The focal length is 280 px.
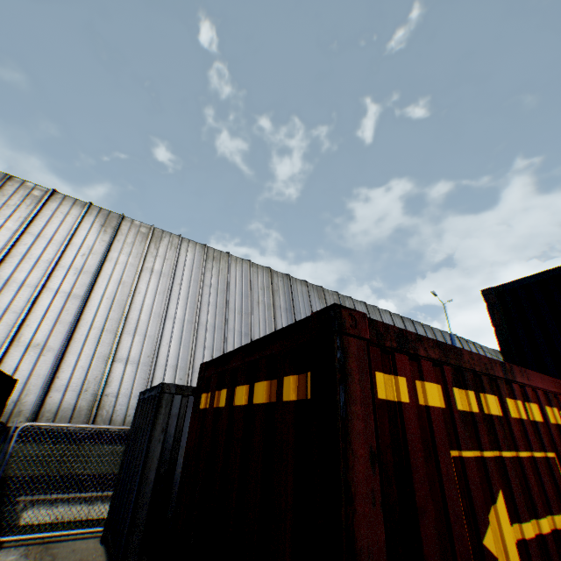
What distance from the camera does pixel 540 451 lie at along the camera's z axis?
2.67 metres

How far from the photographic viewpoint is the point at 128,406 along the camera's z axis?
9602 mm

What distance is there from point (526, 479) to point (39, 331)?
12384mm

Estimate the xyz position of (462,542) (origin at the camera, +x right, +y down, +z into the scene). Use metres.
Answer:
(1.09, 1.56, 1.67)

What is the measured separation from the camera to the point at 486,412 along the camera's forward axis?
240 centimetres

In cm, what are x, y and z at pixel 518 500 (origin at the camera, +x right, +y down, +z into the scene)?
(182, 168, 214)

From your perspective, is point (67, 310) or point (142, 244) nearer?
point (67, 310)

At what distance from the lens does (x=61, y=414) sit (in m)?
8.55

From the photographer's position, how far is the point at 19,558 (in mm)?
5109

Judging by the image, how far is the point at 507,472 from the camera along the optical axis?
7.23ft

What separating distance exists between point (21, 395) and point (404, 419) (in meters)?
11.0

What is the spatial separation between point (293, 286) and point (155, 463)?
1395 centimetres

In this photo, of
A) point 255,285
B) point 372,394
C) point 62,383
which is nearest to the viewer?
point 372,394

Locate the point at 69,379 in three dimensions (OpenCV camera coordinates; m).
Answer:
(-6.86, 3.24, 9.13)

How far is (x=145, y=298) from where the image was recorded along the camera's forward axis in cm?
1218

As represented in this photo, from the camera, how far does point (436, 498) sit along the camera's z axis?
1724 mm

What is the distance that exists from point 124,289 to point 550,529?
13140 millimetres

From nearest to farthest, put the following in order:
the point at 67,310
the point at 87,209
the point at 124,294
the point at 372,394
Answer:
the point at 372,394 < the point at 67,310 < the point at 124,294 < the point at 87,209

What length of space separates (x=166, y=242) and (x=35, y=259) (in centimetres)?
530

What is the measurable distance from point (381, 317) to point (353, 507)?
871 inches

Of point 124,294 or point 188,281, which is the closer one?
point 124,294

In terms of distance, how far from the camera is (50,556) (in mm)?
5266

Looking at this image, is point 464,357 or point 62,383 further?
point 62,383
